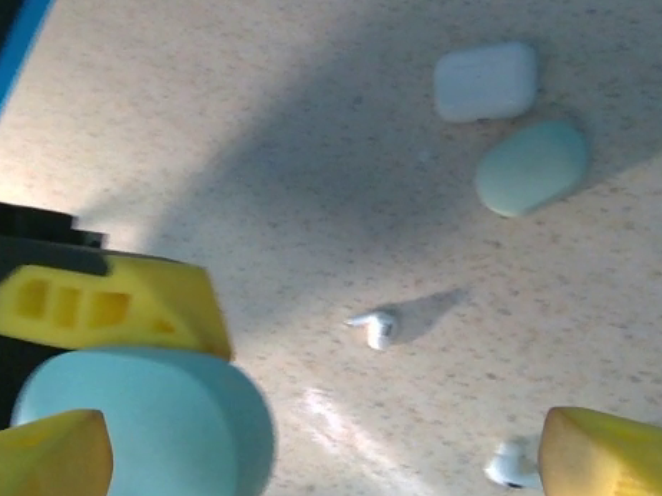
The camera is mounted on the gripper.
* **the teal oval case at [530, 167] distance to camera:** 29.9cm.
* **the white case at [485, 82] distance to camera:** 32.2cm.
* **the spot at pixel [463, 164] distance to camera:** 34.3cm.
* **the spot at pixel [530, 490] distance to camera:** 30.3cm.
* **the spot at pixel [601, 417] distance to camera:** 8.7cm.
